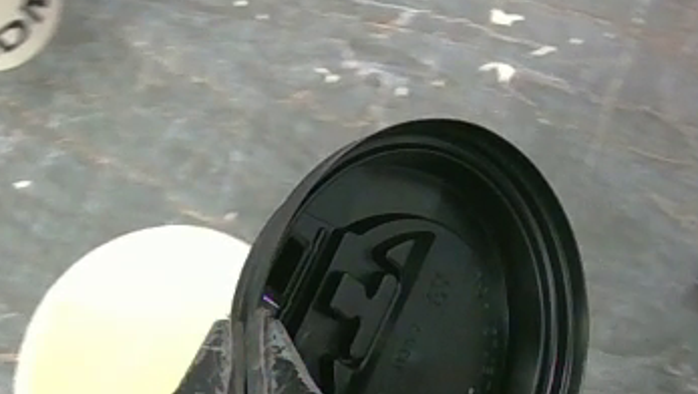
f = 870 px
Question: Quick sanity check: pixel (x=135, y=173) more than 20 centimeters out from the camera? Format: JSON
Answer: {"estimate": true}

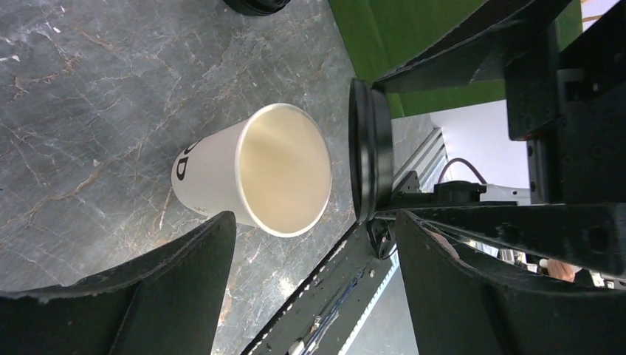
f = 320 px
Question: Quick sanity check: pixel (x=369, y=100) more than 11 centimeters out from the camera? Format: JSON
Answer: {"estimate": true}

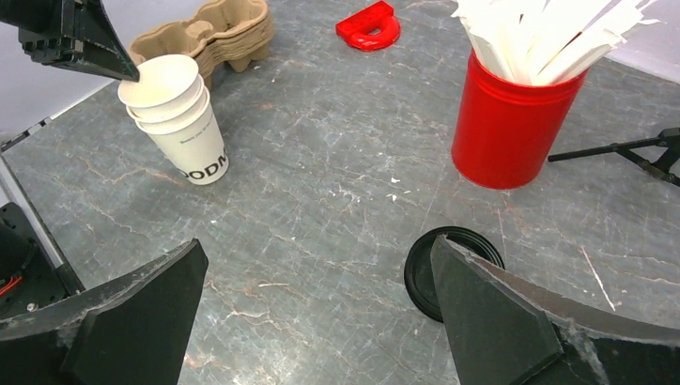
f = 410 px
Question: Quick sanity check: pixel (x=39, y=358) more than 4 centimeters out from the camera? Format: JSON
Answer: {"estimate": true}

